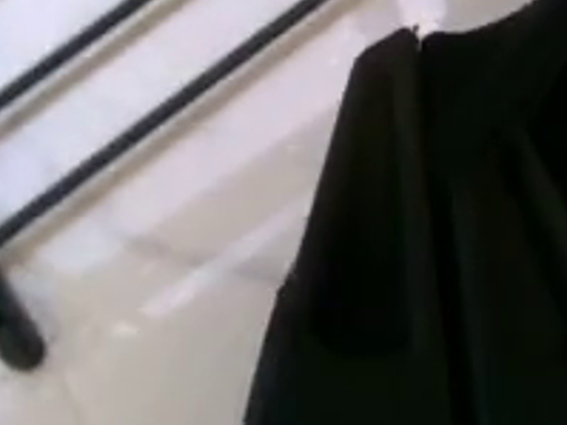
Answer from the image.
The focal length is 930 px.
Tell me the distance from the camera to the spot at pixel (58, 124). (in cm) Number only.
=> 105.0
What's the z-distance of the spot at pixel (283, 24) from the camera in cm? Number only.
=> 101.8
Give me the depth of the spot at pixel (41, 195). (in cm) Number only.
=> 100.2
